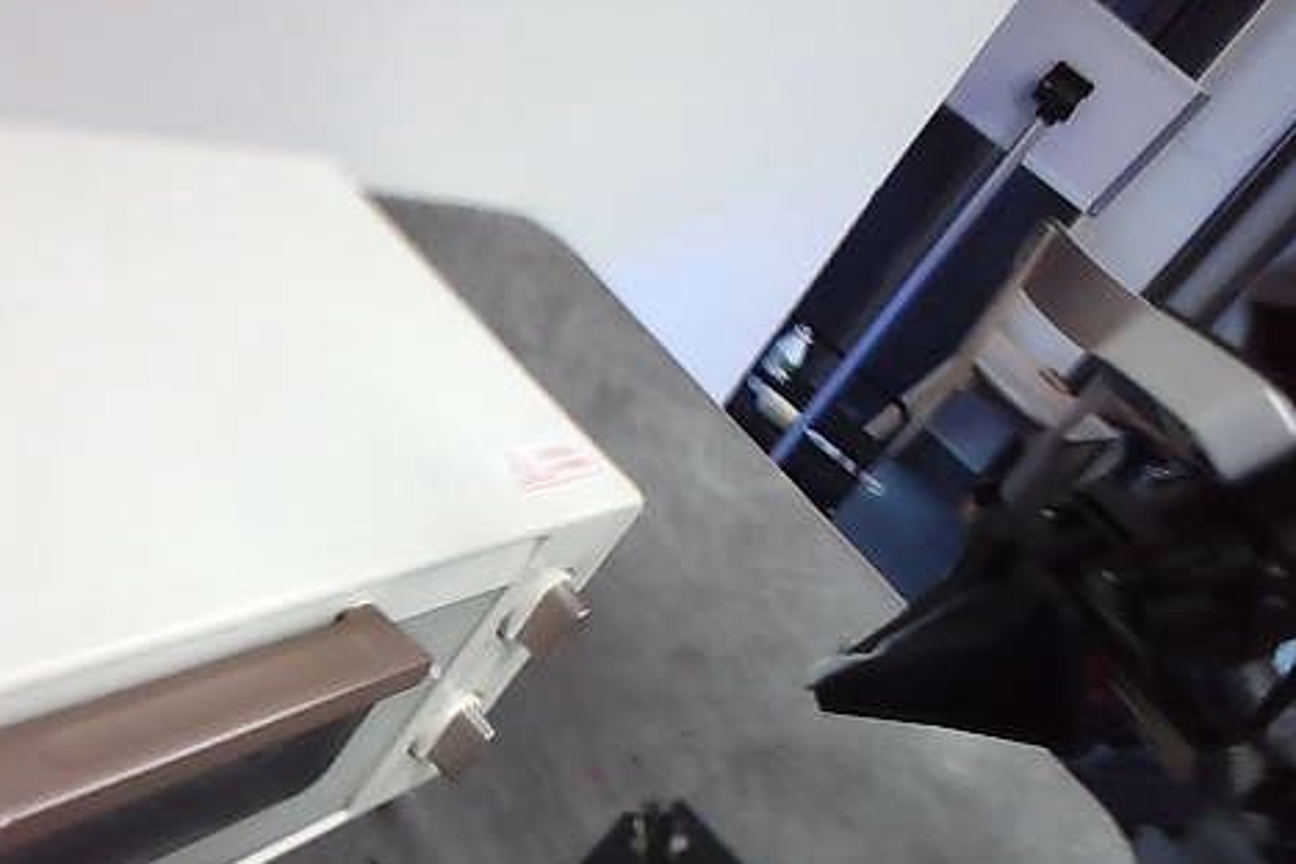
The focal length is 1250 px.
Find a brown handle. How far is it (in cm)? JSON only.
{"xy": [37, 776], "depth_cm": 26.3}
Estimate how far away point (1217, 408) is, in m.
0.311
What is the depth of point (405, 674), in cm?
35.1
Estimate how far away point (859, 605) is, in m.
0.982
